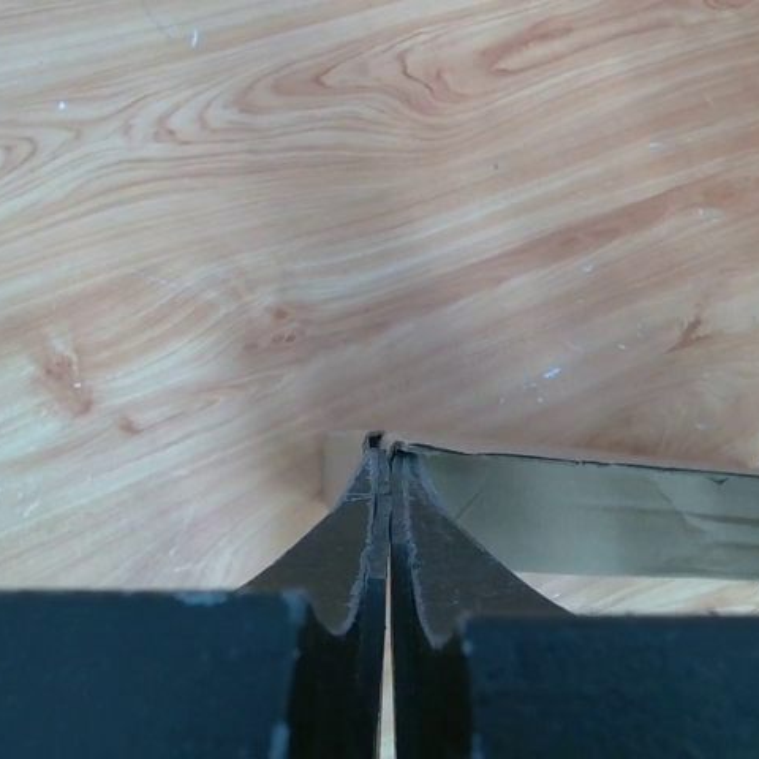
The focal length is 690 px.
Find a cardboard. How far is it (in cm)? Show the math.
Location: (573, 513)
Edges: (703, 576), (713, 470)
Size in the image = √((713 − 703)² + (576 − 470)²) = 106 px
Actual size ≈ 2.8 cm
Distance = focal length × actual size ÷ size in the image = 690 × 2.8 ÷ 106 = 18.2 cm
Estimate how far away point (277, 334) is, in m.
0.294
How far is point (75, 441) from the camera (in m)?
0.276
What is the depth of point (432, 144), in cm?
31.6
